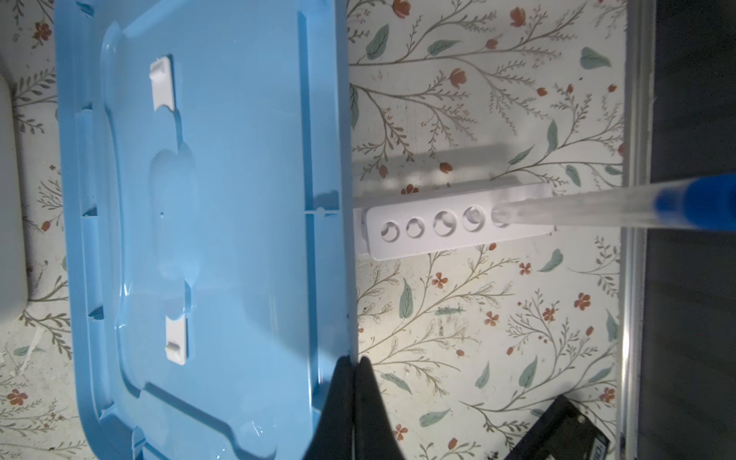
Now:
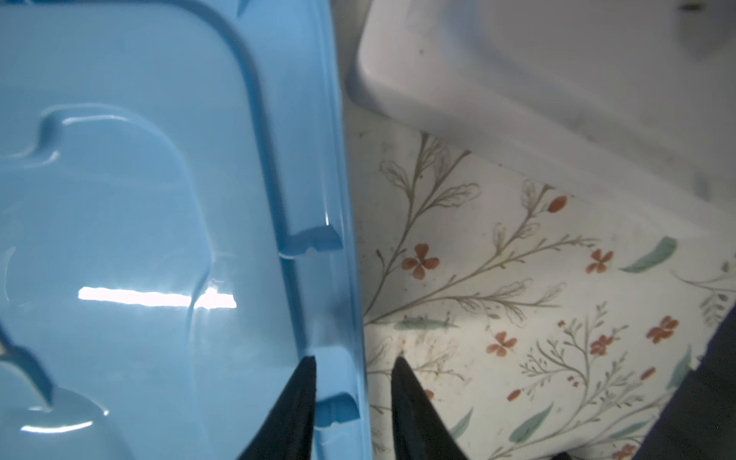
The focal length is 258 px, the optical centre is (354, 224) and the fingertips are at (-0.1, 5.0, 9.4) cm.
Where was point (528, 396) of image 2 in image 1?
[519, 351]
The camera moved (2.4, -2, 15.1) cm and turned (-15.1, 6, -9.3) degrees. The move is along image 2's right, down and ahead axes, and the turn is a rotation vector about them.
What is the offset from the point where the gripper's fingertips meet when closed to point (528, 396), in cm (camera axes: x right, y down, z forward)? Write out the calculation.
Same point in image 1: (519, 351)
Lens distortion: small
With the camera's turn undone = (519, 351) rotated by (15.1, -6, 9.3) degrees = (456, 289)
Shift in y = 289 - 396 = -107 px
Pixels from centre = 289 - 224 = 65 px
Depth = (focal length * move down - pixels from centre * move ahead) / shift = (258 * (-2) - 65 * 15.1) / (-107) = (-516 - 981.5) / (-107) = -1497.5 / (-107) = 14.0 cm
Right of the camera ≈ 9.5 cm
Down from the camera ≈ 8.8 cm
Offset = (right, down, depth) - fingertips = (9.5, 8.8, 14.0) - (-0.1, 5.0, 9.4) = (9.6, 3.8, 4.6) cm
Would closing now pinch that exact spot? no
